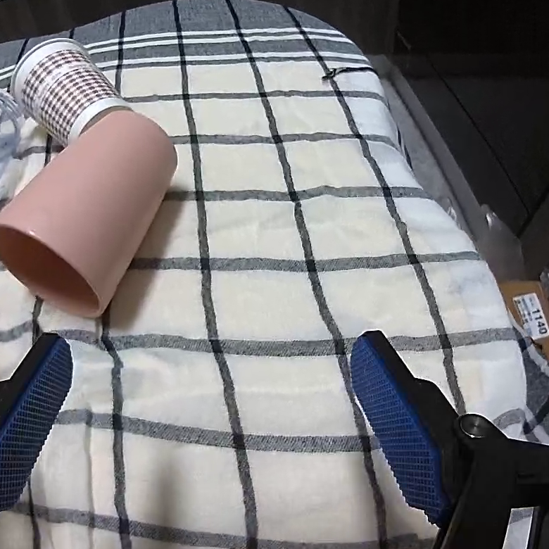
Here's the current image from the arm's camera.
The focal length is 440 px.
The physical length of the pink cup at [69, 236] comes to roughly 0.120 metres.
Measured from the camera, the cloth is 0.168 metres away.
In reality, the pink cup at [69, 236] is 0.065 metres wide.
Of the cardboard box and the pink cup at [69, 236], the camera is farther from the cardboard box.
